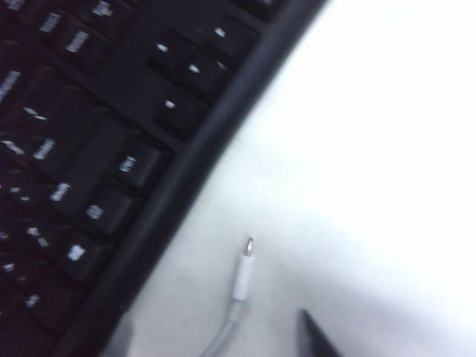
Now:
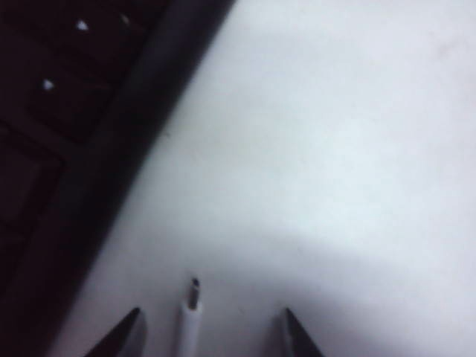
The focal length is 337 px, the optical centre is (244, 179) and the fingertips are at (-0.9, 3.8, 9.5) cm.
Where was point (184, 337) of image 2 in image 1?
[240, 274]
